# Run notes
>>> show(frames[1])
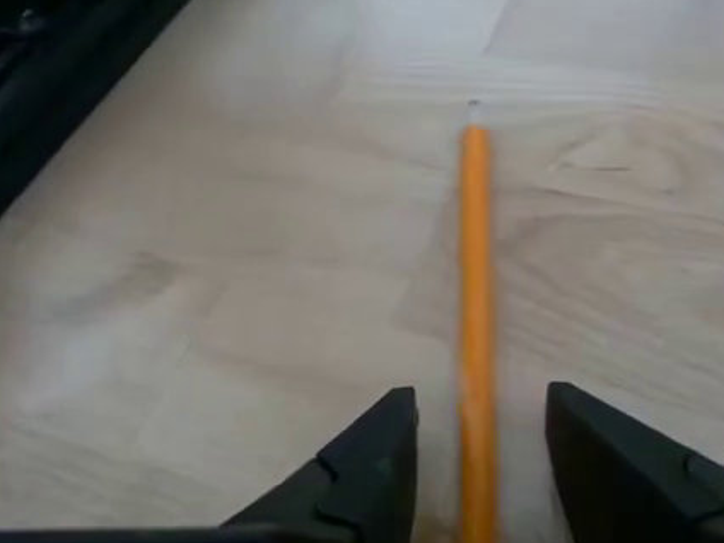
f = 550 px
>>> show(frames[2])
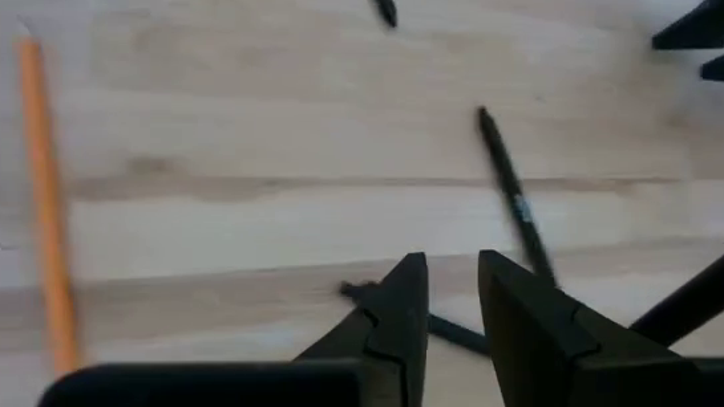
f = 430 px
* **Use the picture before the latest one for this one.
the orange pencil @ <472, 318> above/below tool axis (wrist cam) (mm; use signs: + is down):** -12
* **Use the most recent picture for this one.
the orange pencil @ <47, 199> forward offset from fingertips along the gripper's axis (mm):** 79
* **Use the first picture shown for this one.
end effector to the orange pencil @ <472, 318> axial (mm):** 15
